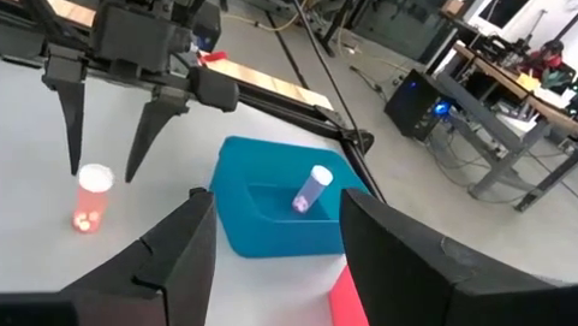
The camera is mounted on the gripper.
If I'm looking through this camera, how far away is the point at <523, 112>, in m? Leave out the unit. 3.19
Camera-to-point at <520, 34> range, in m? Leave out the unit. 3.62
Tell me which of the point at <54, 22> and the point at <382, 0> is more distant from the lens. point at <382, 0>
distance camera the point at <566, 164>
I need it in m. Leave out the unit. 3.00
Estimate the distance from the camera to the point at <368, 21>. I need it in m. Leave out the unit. 4.54
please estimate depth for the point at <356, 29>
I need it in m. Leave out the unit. 4.60
